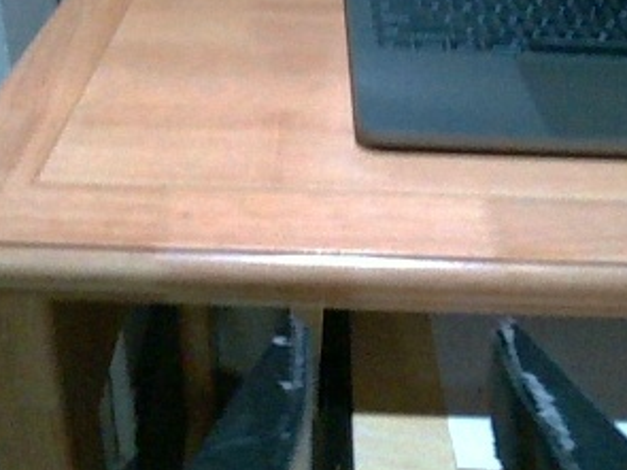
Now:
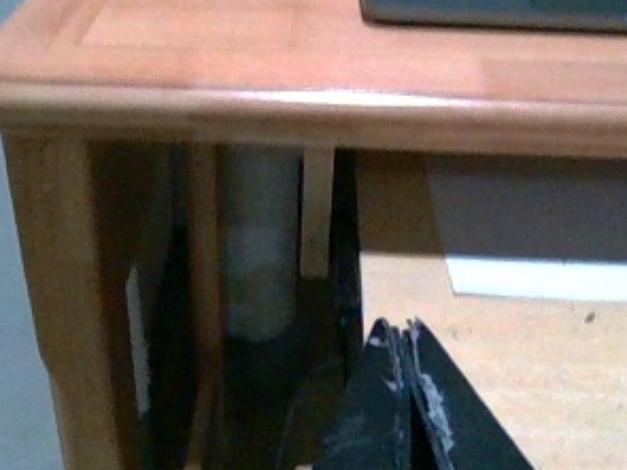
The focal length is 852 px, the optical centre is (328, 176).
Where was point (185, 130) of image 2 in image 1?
[157, 294]
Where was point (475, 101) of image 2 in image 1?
[483, 263]
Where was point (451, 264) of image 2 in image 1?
[454, 429]
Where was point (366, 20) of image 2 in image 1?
[360, 142]
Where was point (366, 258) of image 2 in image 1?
[360, 421]
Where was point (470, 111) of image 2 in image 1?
[478, 277]
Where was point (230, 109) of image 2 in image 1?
[206, 274]
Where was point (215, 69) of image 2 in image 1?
[190, 219]
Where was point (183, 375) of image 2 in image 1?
[171, 415]
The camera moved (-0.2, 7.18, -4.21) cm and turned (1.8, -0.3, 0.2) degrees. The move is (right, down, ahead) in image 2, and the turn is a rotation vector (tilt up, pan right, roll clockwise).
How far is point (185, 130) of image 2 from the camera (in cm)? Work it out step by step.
Same point in image 1: (157, 294)
Lens distortion: small
Without the rotation = (157, 294) rotated by (-1.8, 0.3, -0.2) degrees = (161, 322)
Shift in y = 322 - 130 = 192 px
Pixels from centre = 322 - 176 = 146 px
Depth = (focal length × move down - pixels from centre × move ahead) / shift = (852 × 7.18 - 146 × (-4.21)) / 192 = (6117.36 - (-614.66)) / 192 = 6732.02 / 192 = 35.1 cm
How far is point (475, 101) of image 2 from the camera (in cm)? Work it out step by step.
Same point in image 1: (483, 263)
Lens distortion: small
Without the rotation = (483, 263) rotated by (-1.8, 0.3, -0.2) degrees = (489, 290)
Shift in y = 290 - 101 = 189 px
Pixels from centre = 290 - 176 = 114 px
Depth = (focal length × move down - pixels from centre × move ahead) / shift = (852 × 7.18 - 114 × (-4.21)) / 189 = (6117.36 - (-479.94)) / 189 = 6597.3 / 189 = 34.9 cm
